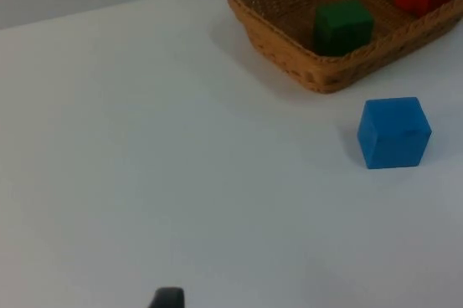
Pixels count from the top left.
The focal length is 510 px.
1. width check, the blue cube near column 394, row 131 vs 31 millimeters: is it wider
Yes
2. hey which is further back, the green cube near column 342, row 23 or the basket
The farther one is the basket.
